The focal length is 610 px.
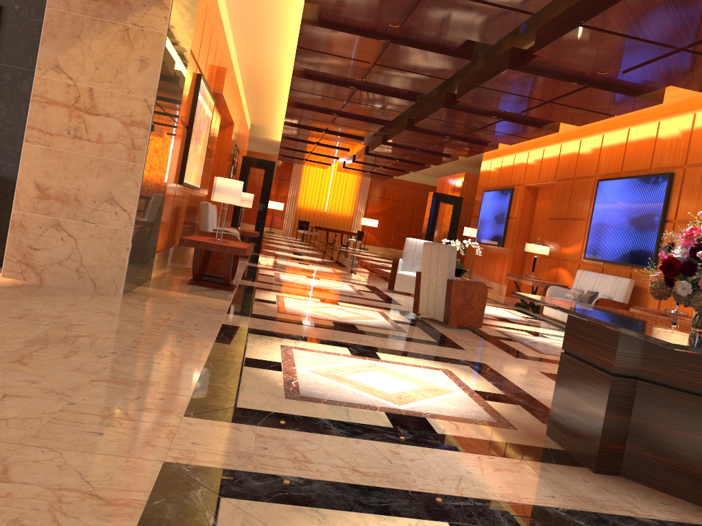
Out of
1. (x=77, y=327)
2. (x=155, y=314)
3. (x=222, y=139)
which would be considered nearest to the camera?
(x=77, y=327)

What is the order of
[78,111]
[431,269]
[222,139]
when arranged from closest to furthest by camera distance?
[78,111] → [431,269] → [222,139]

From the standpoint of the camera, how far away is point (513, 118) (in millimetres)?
10696

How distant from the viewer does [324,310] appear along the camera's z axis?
6.79 metres

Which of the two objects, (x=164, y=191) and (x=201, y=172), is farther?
(x=201, y=172)

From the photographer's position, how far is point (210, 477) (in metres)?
2.18

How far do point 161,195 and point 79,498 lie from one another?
4.95 m

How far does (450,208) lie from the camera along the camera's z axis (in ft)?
63.0

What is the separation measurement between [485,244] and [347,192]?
48.9 feet

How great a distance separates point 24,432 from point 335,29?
6.11 metres

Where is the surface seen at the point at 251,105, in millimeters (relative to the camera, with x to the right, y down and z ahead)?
(-3122, -4186, 19015)

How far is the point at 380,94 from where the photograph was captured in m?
10.4

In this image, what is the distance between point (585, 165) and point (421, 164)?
8.19 metres

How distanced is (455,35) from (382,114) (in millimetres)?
5251

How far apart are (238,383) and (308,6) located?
5.30m

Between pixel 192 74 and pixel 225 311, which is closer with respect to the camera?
pixel 225 311

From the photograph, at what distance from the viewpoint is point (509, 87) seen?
848 centimetres

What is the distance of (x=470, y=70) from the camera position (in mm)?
11057

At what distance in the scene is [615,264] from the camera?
988 centimetres

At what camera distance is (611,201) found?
1033 centimetres

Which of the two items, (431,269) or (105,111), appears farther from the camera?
(431,269)

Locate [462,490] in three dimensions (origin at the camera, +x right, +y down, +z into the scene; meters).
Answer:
(0.45, 1.02, 2.46)

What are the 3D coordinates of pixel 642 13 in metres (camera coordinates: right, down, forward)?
(2.57, -1.99, 5.36)
